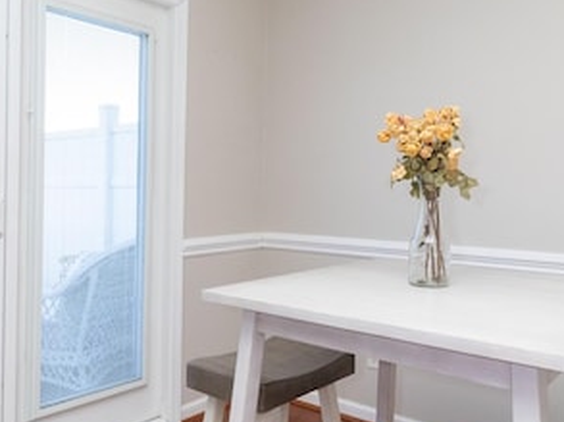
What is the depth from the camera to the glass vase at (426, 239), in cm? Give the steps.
Edge pixels: (428, 190), (428, 287)
True size parallel to the image plane ≈ 27.3 cm
Size in pixels = 287 − 190 = 97 px
Focal length ≈ 570 px
Distance from the camera = focal length × true size ÷ size in pixels = 570 × 27.3 ÷ 97 = 160.4 cm
